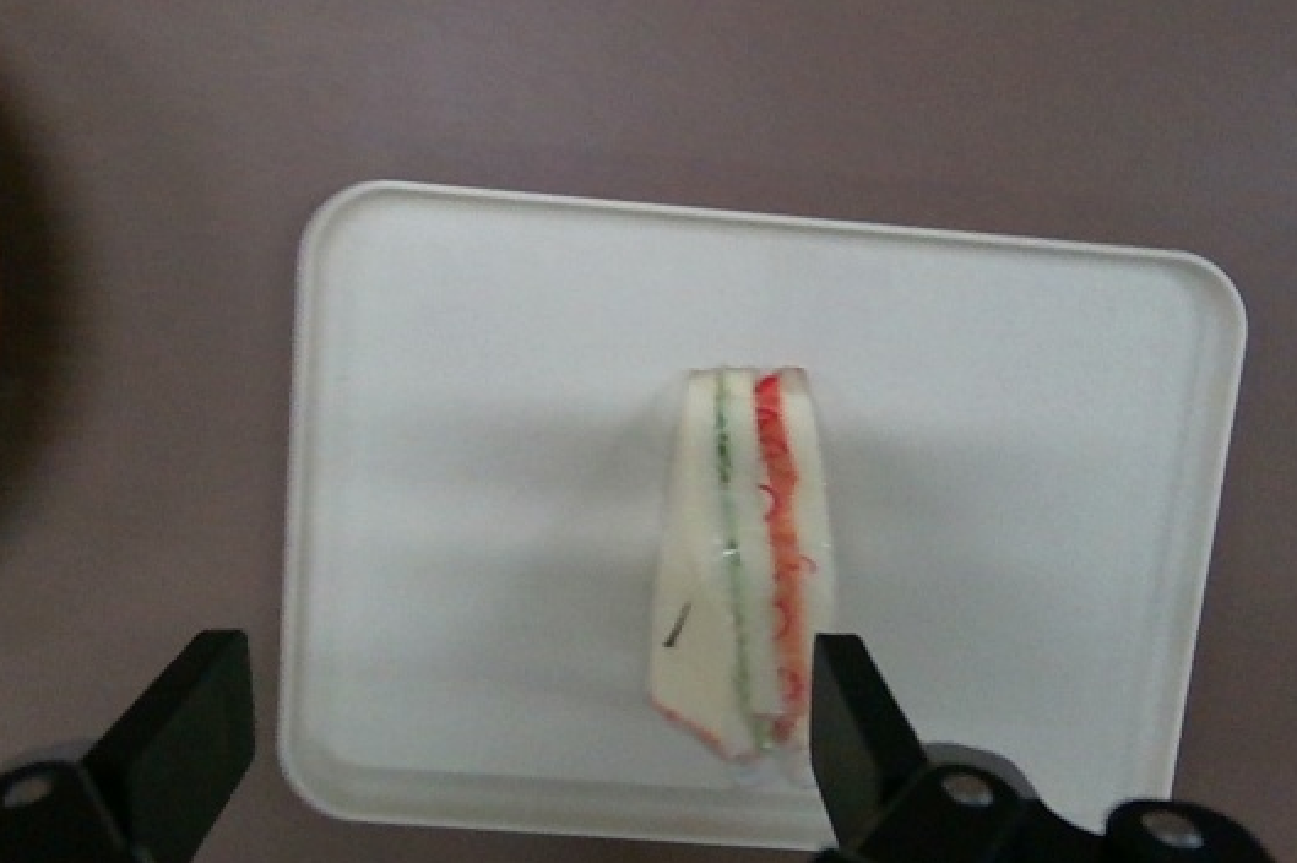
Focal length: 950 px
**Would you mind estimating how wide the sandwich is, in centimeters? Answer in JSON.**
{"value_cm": 6.9}

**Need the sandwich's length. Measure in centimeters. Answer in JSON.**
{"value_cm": 14.3}

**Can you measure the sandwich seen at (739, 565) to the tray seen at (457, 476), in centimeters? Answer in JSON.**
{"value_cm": 11.9}

